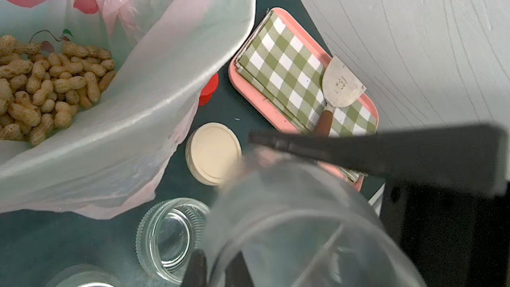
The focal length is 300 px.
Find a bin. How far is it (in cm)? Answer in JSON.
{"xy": [162, 102], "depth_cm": 13.3}
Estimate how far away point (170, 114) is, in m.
0.146
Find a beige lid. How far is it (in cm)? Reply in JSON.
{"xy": [212, 153], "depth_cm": 40.7}
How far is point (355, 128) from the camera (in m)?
0.566
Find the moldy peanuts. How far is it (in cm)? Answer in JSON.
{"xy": [24, 89], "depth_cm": 27.3}
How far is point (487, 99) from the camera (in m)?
0.504
